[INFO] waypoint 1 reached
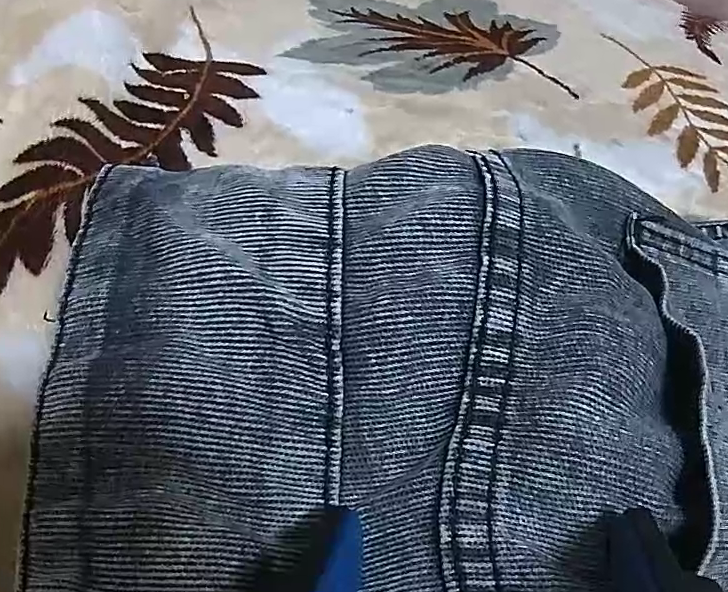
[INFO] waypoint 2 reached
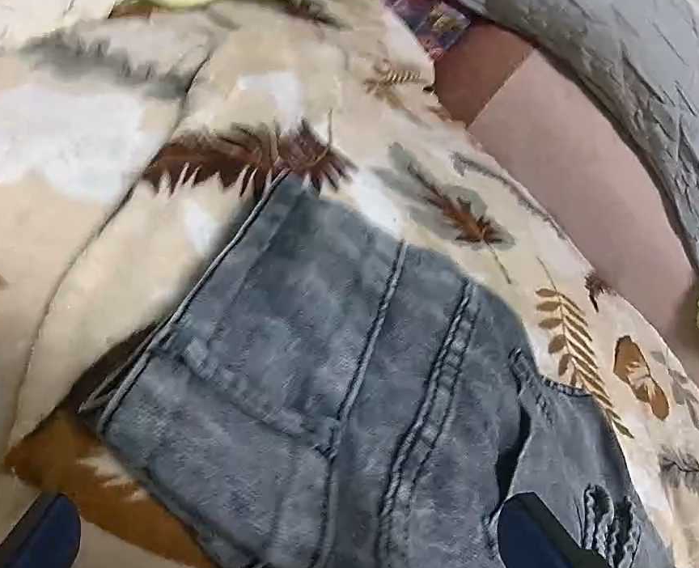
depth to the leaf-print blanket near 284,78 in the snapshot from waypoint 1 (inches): 10
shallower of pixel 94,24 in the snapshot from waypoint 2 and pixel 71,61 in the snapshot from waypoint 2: pixel 71,61 in the snapshot from waypoint 2
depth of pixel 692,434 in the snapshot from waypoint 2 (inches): 21
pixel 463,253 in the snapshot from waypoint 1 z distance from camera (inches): 5
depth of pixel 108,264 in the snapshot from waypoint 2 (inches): 6
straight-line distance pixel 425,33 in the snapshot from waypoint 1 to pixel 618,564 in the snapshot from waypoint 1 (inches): 11
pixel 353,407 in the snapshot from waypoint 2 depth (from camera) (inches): 6
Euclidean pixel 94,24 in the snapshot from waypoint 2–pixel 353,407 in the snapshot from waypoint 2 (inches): 12
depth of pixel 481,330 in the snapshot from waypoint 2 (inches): 9
